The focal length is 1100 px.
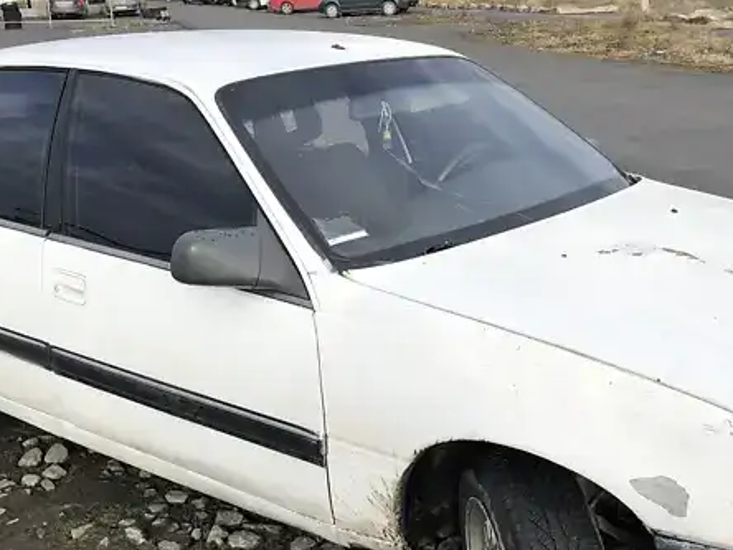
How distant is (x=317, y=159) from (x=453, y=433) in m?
1.05

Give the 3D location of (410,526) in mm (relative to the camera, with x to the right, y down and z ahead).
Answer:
(115, 664, 2880)

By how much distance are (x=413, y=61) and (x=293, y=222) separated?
1173 mm

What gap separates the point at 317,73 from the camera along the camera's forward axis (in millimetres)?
3604

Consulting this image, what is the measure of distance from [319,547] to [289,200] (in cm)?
123

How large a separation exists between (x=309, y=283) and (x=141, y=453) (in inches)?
40.0

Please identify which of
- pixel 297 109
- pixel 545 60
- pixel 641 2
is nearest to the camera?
pixel 297 109

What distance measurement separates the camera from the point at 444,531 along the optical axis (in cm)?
300

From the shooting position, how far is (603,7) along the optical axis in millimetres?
41646

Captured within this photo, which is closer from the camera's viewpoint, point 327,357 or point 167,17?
point 327,357

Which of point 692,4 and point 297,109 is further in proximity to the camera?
point 692,4

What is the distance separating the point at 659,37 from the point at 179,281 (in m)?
22.9

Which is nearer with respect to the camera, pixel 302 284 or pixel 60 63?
pixel 302 284

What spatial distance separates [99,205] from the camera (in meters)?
3.56

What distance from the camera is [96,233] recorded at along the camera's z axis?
3.53 meters

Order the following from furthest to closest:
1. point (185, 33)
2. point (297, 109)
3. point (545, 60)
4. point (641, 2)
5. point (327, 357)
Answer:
point (641, 2) > point (545, 60) > point (185, 33) > point (297, 109) > point (327, 357)

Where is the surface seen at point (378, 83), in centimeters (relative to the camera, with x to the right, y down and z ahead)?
(4, -63, 372)

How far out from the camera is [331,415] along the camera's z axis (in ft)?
9.45

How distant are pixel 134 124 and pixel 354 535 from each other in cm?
148

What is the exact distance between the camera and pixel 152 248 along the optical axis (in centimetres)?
335

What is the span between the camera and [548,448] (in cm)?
241

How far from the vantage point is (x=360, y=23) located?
37.7 m

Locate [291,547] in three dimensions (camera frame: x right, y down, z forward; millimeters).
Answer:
(-250, 905, 3630)
